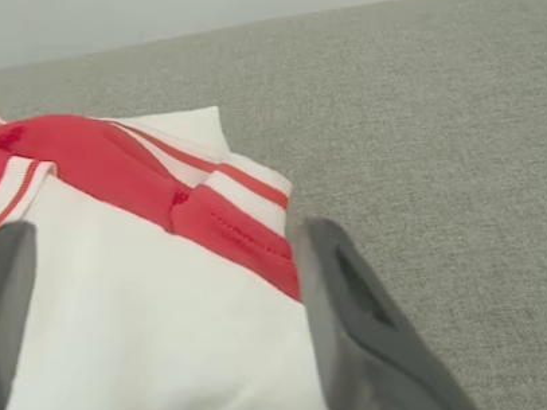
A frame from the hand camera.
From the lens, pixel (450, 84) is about 0.298 meters away.
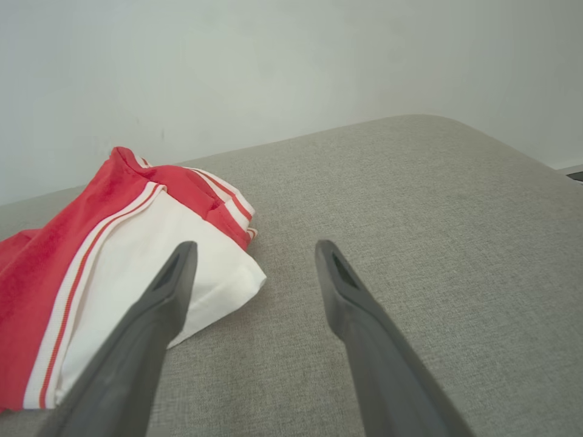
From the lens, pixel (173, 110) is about 0.497 meters away.
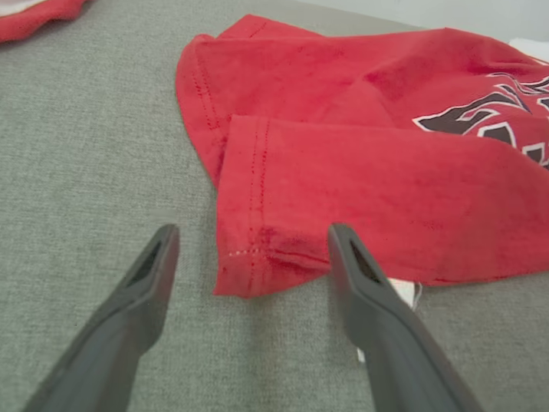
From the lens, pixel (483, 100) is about 0.219 meters away.
